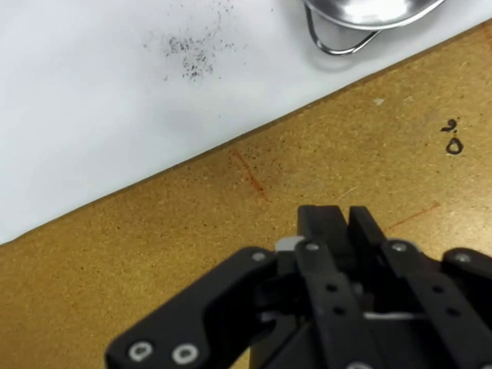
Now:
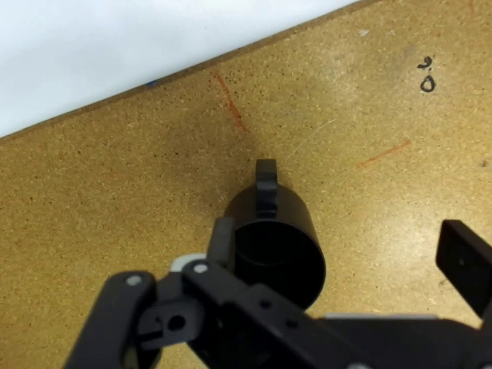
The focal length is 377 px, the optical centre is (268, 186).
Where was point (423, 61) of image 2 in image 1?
[447, 124]
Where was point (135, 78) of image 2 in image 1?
[161, 161]
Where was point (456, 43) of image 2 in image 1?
[483, 103]
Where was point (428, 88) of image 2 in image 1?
[455, 150]
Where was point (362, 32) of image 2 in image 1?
[378, 101]
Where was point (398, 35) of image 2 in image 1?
[417, 100]
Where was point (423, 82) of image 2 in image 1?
[449, 145]
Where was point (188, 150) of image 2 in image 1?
[215, 222]
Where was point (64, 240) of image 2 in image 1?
[113, 303]
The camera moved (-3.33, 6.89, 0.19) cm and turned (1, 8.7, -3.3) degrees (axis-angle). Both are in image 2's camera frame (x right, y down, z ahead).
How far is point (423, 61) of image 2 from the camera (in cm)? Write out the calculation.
In image 1: (447, 124)
Lens distortion: small
With the camera's turn undone = (447, 124) rotated by (-1, -8.7, 3.3) degrees = (384, 142)
Disparity in y = 142 - 61 = 81 px
Pixels from centre = 142 - 186 = -44 px
Depth = (focal length · move down - pixels from centre · move ahead) / disparity = (377 · 6.89 - (-44) · 0.19) / 81 = (2597.53 - (-8.36)) / 81 = 2605.89 / 81 = 32.2 cm
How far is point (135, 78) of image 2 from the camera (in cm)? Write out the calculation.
In image 1: (161, 161)
Lens distortion: small
With the camera's turn undone = (161, 161) rotated by (-1, -8.7, 3.3) degrees = (98, 158)
Disparity in y = 158 - 78 = 80 px
Pixels from centre = 158 - 186 = -28 px
Depth = (focal length · move down - pixels from centre · move ahead) / disparity = (377 · 6.89 - (-28) · 0.19) / 80 = (2597.53 - (-5.32)) / 80 = 2602.85 / 80 = 32.5 cm
